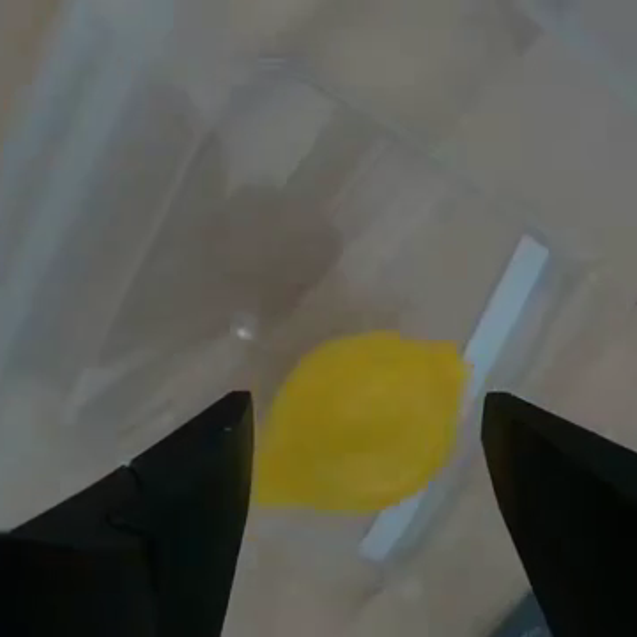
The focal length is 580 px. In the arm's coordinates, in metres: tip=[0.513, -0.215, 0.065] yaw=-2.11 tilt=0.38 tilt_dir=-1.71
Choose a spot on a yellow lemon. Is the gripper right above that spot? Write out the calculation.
Yellow lemon: at (363, 414)
Spot straight below the gripper: (282, 350)
Gap right in the picture ~ 0.014 m
Gap up in the picture ~ -0.012 m
Picture right, in the arm's axes = (cos(yaw), sin(yaw)) = (cos(-2.11), sin(-2.11)) = (-0.513, -0.858)
Picture up, in the arm's axes = (-sin(yaw), cos(yaw)) = (0.858, -0.513)
Move = gap right * picture right + gap up * picture up = 0.014 * (-0.513, -0.858) + (-0.012) * (0.858, -0.513) = (-0.017, -0.006) m
New position = tip + move = (0.513, -0.215) + (-0.017, -0.006) = (0.496, -0.221) m
Distance to move = sqrt((-0.017)**2 + (-0.006)**2) = 0.018 m
Lined up (within 0.02 m)? 0.018 < 0.02, so yes
